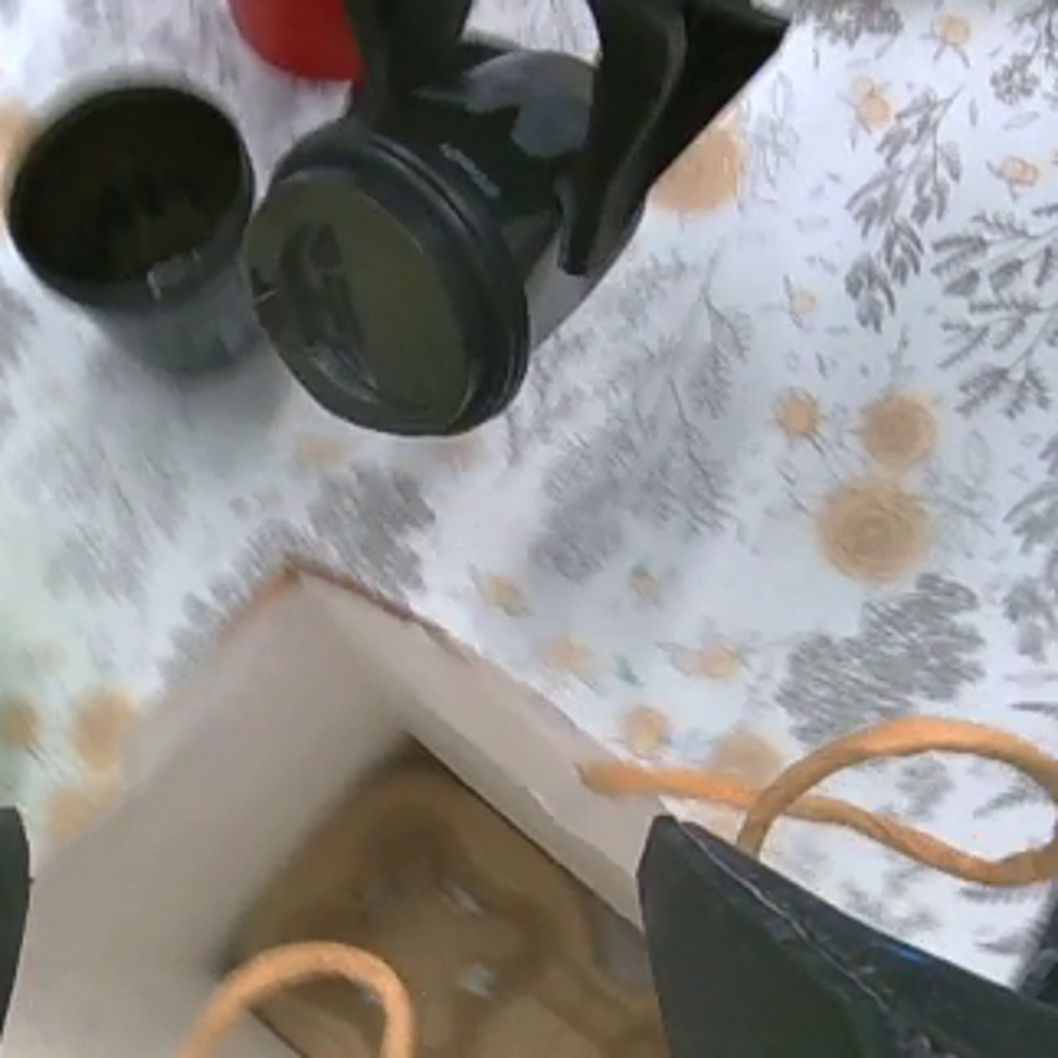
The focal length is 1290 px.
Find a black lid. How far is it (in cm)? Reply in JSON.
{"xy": [388, 296], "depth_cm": 33.0}
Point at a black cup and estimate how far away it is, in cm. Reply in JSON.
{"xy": [132, 188], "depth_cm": 50.3}
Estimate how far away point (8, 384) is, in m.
0.558
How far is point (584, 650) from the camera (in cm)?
49.9
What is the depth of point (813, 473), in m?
0.498
